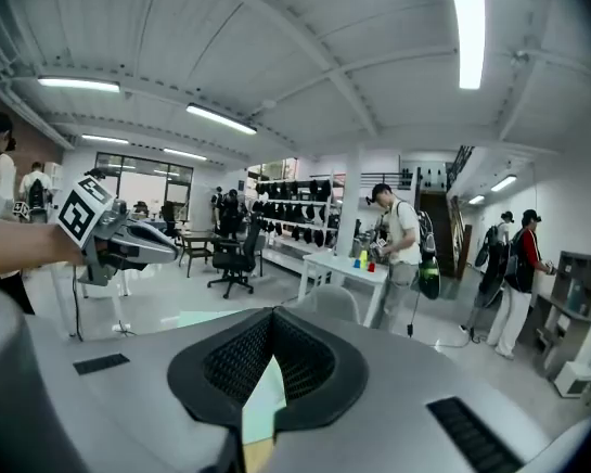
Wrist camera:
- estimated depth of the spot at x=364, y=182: 7.49 m
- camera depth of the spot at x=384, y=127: 2.34 m
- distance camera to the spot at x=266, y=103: 1.72 m
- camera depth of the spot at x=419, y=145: 2.15 m
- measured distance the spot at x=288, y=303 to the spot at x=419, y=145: 3.14 m
